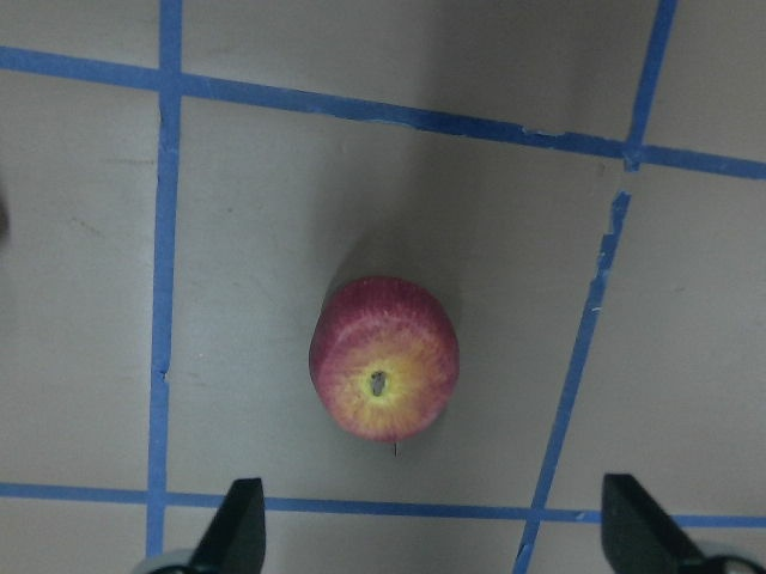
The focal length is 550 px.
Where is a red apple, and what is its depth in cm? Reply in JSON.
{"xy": [384, 343], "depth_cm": 25.0}
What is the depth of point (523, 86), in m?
0.24
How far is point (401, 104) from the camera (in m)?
0.24
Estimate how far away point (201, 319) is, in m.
0.26
